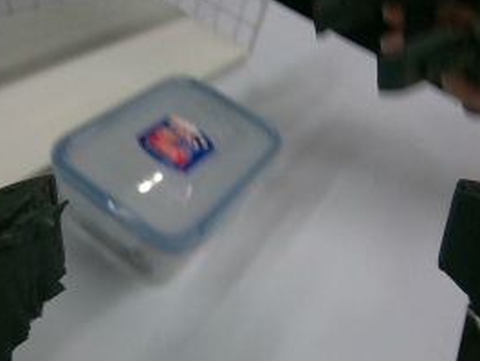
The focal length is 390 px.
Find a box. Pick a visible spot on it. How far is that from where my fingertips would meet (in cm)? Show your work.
Where the fingertips would meet: pixel (248, 204), depth ≈ 11.4 cm
Box: pixel (157, 165), depth ≈ 20.9 cm
Ahead = object depth − fingertip depth = 20.9 − 11.4 = 9.5 cm
Right of the fingertips ≈ -4.0 cm
Down from the fingertips ≈ -1.5 cm
Total distance = √(ahead² + right² + down²) = √(9.5² + (-4.0)² + (-1.5)²) = 10.4 cm
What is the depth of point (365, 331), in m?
0.231
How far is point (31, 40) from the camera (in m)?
0.313
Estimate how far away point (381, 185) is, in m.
0.326
